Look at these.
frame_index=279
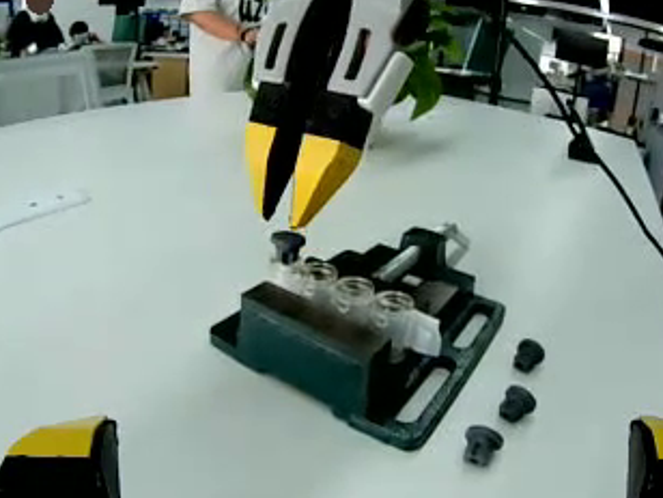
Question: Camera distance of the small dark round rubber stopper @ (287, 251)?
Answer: 24.2 cm

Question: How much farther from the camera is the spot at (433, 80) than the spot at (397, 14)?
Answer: 49.1 cm

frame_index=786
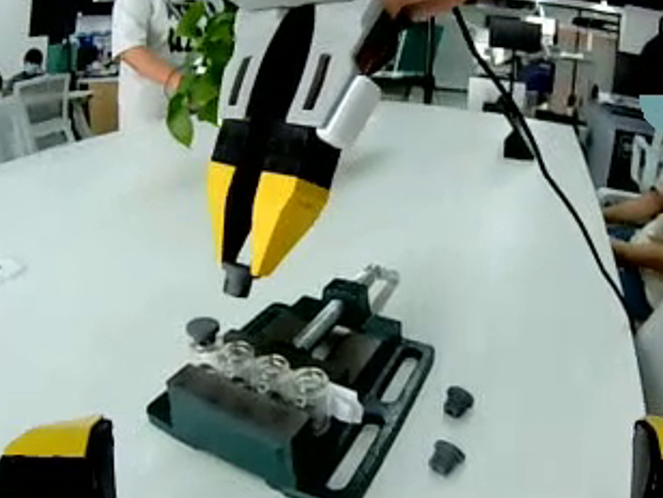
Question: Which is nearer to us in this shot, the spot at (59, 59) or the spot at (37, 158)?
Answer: the spot at (37, 158)

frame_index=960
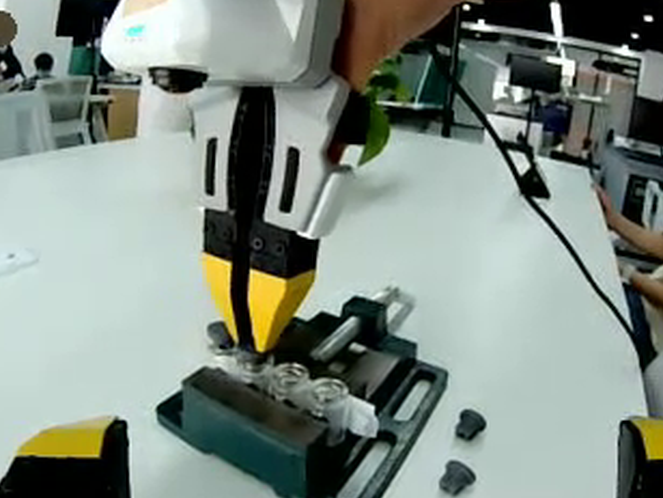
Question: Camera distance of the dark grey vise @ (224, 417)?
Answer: 21.4 cm

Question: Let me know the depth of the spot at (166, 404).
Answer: 26.0 cm

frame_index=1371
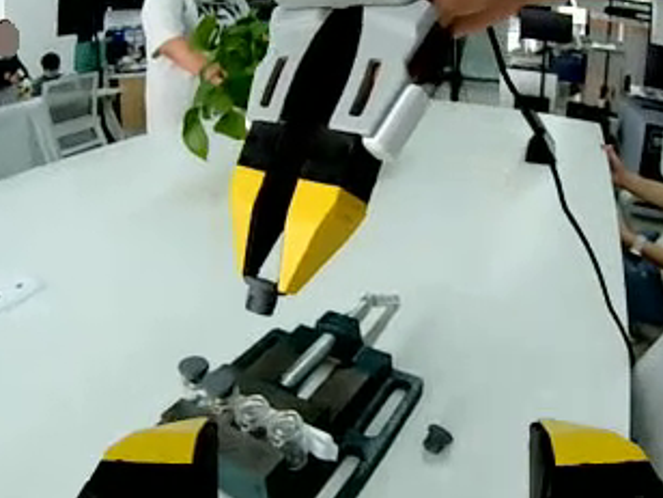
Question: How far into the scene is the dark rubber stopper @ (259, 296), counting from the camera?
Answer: 19.4 cm

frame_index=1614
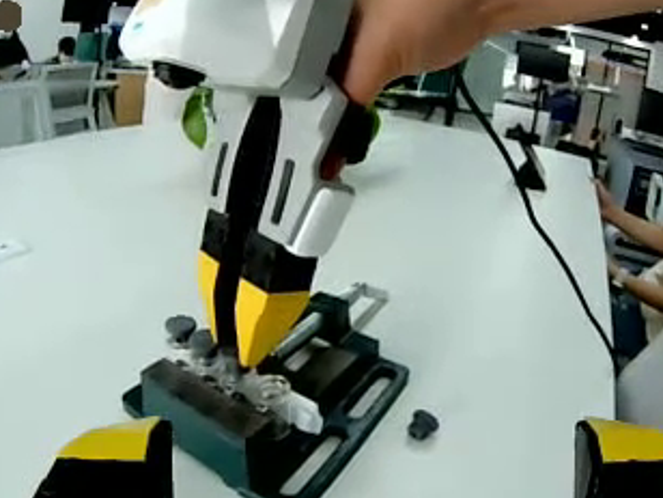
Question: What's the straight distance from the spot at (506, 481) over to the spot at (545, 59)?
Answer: 448.0 cm

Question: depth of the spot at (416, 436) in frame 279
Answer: 20.2 cm

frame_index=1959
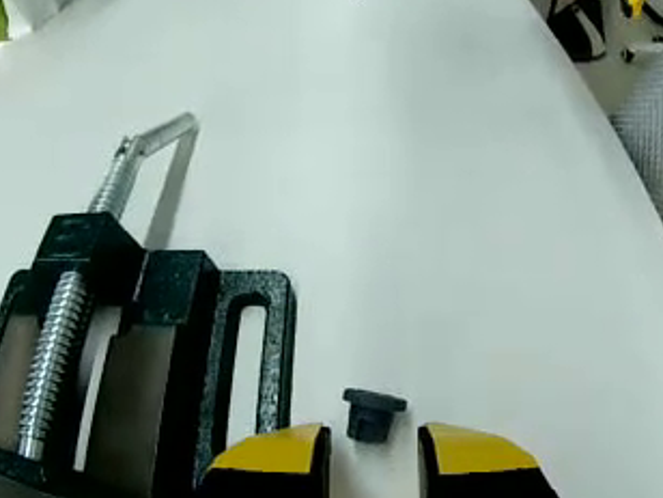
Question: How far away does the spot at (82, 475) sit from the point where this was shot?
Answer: 10.3 cm

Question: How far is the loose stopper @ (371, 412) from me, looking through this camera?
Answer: 12.8 cm

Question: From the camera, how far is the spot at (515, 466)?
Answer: 8.6 cm

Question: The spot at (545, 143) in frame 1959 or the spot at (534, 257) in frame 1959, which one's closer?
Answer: the spot at (534, 257) in frame 1959

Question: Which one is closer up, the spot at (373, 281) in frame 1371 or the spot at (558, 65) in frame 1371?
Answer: the spot at (373, 281) in frame 1371

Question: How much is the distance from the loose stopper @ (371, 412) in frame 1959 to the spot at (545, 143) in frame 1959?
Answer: 15.5 cm

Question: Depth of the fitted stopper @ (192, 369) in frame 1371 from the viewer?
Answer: 25.4 cm

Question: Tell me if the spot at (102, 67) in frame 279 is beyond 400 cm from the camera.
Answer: nope

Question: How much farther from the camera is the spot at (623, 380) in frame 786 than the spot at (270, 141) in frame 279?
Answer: 5.7 cm

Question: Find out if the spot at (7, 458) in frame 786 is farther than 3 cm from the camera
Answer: yep

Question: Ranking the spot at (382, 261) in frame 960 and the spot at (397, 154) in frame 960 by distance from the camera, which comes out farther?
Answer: the spot at (397, 154) in frame 960

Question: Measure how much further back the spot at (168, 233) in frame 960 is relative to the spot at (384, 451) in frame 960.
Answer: 29.8 cm

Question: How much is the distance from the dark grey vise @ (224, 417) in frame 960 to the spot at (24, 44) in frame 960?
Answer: 624.8 cm

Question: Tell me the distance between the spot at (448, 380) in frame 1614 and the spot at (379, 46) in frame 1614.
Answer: 24.9 cm

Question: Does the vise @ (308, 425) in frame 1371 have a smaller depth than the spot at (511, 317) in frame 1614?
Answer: yep

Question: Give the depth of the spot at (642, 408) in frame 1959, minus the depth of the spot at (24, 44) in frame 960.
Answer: -425.1 cm

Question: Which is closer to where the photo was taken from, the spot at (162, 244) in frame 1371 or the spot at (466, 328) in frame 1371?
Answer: the spot at (466, 328) in frame 1371

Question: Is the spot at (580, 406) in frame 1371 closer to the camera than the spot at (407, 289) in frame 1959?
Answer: nope

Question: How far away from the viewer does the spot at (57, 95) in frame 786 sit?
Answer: 266.2 cm

